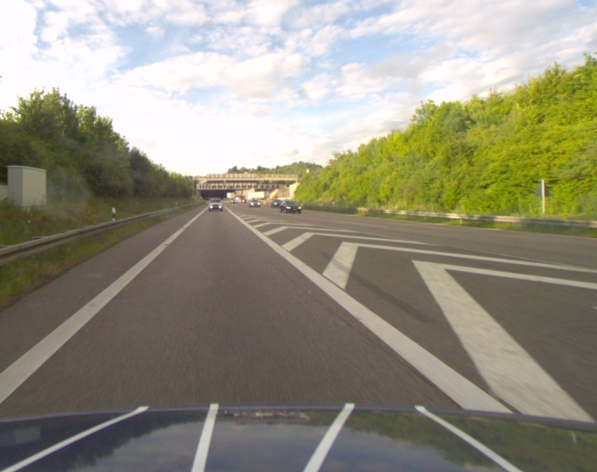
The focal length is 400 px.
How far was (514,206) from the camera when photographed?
31927 millimetres

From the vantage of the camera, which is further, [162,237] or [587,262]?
[162,237]

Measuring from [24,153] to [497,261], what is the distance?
67.7 ft

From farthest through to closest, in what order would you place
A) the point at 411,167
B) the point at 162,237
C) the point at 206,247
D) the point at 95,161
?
the point at 411,167
the point at 95,161
the point at 162,237
the point at 206,247

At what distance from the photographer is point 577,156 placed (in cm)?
2991

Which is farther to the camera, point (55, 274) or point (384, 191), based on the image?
point (384, 191)

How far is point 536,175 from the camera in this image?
31081mm

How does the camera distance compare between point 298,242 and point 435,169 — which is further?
point 435,169

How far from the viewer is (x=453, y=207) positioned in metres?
38.0

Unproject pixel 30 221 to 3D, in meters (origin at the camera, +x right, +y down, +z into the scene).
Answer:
(-9.73, -0.48, 12.78)

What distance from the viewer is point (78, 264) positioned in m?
9.52

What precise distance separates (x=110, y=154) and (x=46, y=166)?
2273 centimetres

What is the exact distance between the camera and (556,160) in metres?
31.1

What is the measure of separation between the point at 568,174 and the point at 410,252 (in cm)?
2142

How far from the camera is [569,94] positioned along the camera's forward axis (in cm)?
4552

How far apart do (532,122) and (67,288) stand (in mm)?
45637

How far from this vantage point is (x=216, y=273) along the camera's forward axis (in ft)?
29.6

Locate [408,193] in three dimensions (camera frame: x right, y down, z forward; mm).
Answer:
(10670, -4624, 44947)

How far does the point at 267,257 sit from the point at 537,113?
45.3 m

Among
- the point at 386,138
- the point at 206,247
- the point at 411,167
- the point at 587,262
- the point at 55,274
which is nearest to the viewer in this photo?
the point at 55,274

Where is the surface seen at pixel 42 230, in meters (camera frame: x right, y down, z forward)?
(-9.70, -0.16, 13.51)

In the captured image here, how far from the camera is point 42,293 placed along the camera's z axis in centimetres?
681

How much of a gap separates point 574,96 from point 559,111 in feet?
27.5
